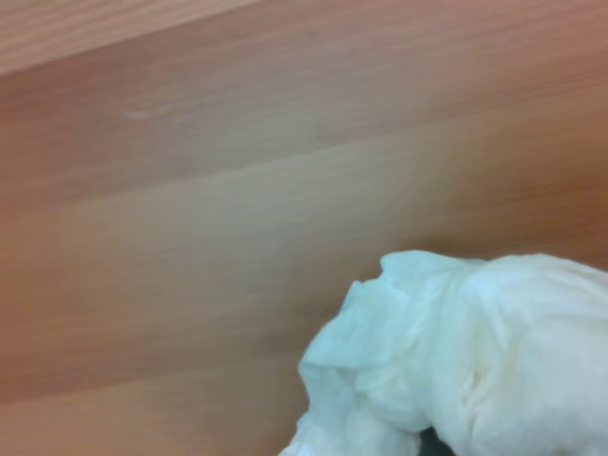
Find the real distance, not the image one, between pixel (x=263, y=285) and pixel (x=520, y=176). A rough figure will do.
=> 3 inches
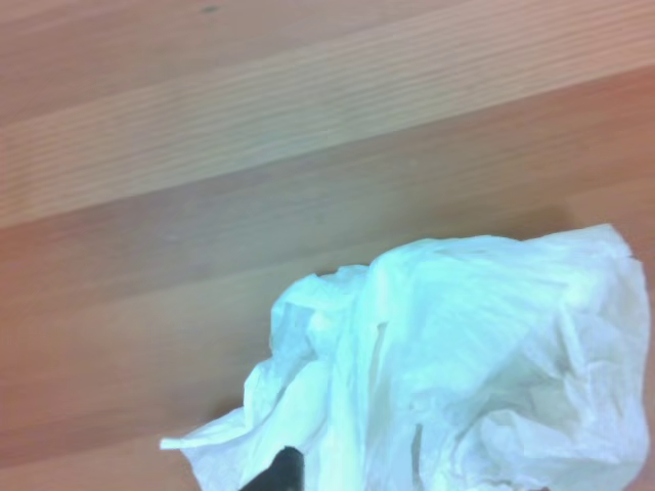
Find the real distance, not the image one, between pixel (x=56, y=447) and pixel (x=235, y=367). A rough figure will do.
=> 4 inches
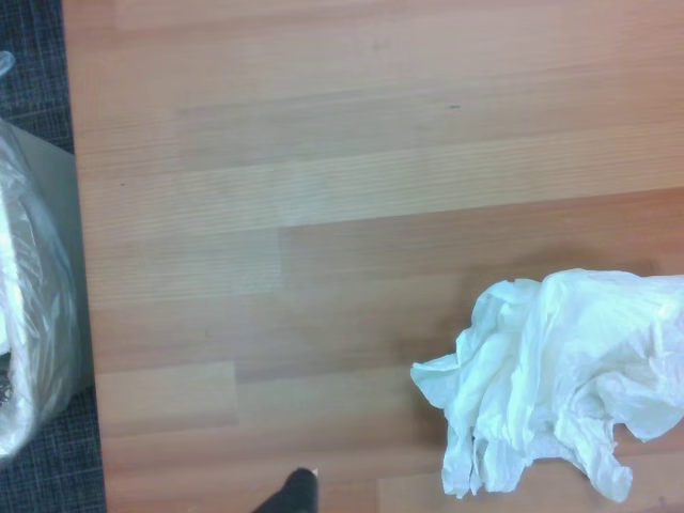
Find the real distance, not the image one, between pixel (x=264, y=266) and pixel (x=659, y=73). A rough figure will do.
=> 13 inches
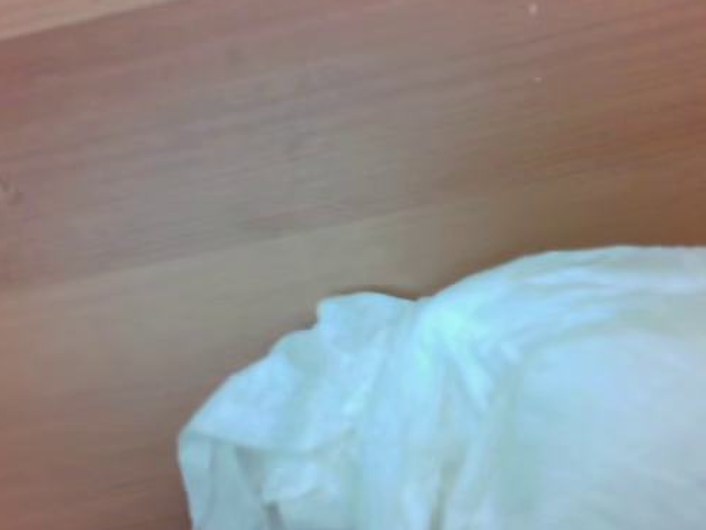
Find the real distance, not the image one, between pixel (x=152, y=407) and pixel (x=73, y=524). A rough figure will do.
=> 1 inch
